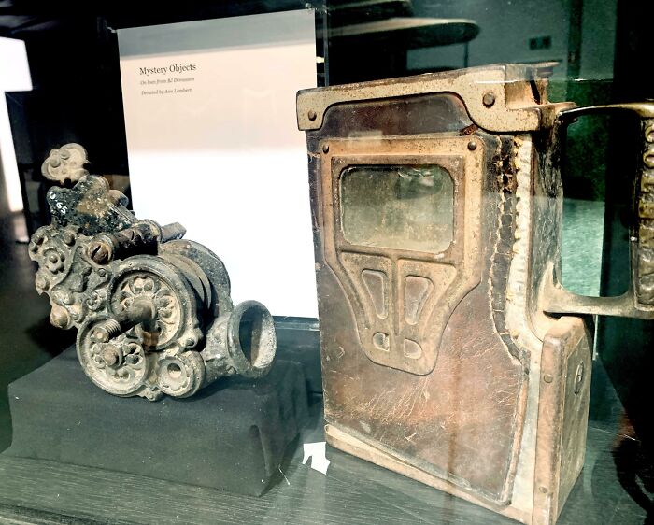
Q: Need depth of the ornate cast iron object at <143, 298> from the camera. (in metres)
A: 0.720
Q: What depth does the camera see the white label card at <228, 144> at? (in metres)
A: 0.792
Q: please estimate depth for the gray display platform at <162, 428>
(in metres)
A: 0.718
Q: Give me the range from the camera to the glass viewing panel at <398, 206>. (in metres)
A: 0.645
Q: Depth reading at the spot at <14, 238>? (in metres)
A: 0.792
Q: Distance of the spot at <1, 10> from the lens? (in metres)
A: 0.740
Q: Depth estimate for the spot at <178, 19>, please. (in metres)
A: 0.770
